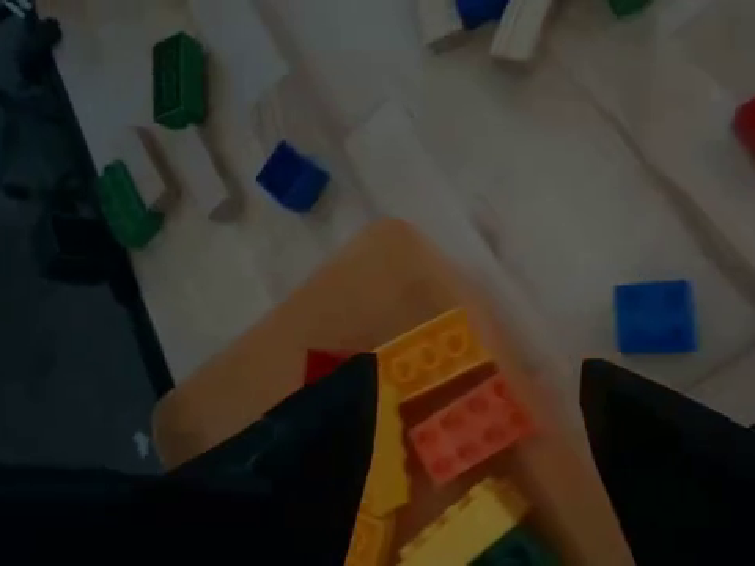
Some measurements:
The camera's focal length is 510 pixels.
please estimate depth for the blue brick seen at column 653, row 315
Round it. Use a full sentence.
The range from the camera to the blue brick seen at column 653, row 315 is 9 inches.

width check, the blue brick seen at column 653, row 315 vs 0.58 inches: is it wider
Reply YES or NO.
YES

